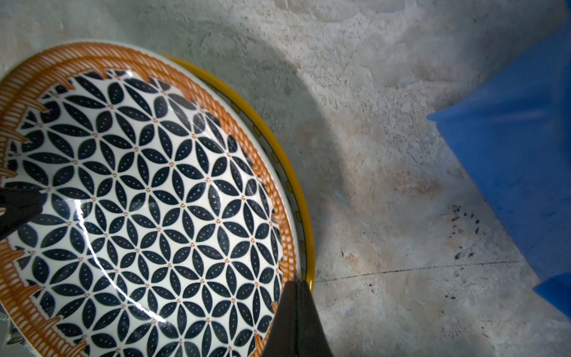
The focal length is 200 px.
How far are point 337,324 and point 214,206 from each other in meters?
0.116

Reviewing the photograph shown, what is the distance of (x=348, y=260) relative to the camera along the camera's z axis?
0.442ft

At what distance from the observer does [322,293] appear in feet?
0.472

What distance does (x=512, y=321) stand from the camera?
0.379 feet

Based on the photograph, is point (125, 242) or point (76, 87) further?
point (125, 242)

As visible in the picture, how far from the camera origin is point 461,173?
110 millimetres

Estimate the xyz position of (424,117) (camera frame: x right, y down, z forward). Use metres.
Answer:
(0.078, -0.032, 0.110)

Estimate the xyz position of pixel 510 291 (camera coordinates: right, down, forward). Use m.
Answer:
(0.132, 0.062, 0.113)

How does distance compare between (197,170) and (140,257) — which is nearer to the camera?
(197,170)

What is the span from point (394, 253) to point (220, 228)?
0.368ft

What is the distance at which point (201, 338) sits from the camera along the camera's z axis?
0.145 m

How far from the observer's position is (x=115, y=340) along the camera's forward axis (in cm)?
14.9

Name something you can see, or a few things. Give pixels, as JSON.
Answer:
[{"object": "yellow-rimmed plate", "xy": [305, 217]}]

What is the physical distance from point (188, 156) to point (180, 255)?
6.6cm

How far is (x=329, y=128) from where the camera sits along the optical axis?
124 millimetres

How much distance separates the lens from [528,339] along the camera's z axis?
11.5 cm

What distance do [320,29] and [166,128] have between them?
0.345ft
